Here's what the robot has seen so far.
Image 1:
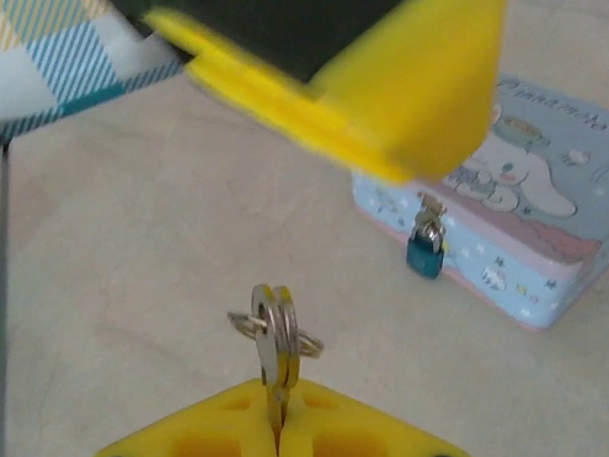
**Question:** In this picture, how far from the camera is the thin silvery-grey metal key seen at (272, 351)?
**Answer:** approximately 7.5 cm

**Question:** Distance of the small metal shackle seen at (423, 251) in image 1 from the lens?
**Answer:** approximately 33.2 cm

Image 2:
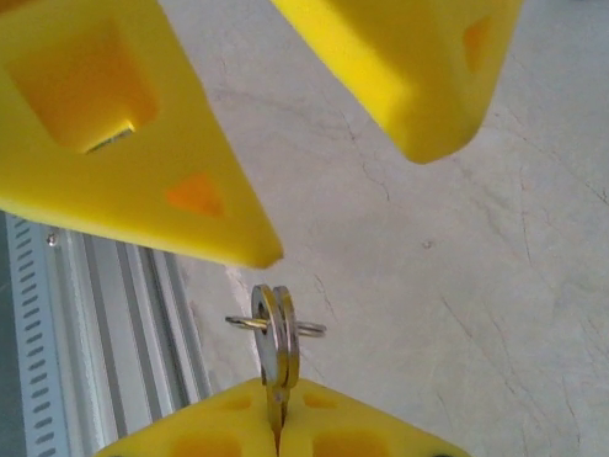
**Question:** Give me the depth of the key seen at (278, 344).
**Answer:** approximately 7.1 cm

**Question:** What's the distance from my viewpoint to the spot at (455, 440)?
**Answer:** approximately 25.8 cm

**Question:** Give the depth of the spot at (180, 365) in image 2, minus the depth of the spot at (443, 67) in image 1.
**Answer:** 25.2 cm

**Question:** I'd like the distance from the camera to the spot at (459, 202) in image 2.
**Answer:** approximately 29.2 cm

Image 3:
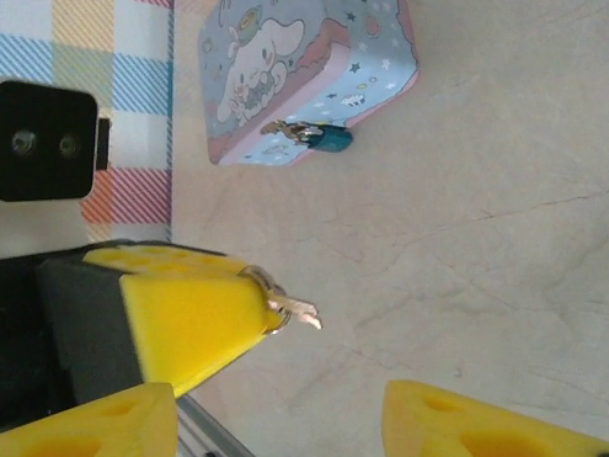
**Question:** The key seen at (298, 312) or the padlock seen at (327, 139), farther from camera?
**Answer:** the padlock

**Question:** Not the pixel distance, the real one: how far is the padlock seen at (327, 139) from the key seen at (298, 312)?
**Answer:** approximately 24.3 cm

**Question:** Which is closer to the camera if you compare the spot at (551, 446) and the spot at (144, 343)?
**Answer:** the spot at (551, 446)

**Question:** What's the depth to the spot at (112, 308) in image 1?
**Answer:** approximately 36.8 cm

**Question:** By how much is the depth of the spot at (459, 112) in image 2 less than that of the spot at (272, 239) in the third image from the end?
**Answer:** 32.6 cm

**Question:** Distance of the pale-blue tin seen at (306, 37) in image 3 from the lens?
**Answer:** approximately 28.7 cm

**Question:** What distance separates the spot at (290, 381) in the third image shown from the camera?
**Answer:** approximately 44.2 cm

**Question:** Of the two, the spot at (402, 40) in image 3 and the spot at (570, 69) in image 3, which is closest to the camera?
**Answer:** the spot at (570, 69) in image 3

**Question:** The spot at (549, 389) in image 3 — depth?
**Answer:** approximately 24.7 cm

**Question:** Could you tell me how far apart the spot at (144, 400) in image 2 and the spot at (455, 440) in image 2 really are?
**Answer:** approximately 19.9 cm

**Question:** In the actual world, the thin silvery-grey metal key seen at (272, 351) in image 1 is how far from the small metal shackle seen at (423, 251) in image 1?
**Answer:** approximately 27.1 cm

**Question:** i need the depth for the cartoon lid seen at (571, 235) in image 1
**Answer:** approximately 26.5 cm

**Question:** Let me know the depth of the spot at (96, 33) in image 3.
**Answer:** approximately 70.3 cm

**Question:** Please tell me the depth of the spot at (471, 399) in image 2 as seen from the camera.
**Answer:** approximately 26.1 cm

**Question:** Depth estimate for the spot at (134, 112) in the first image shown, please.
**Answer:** approximately 55.6 cm

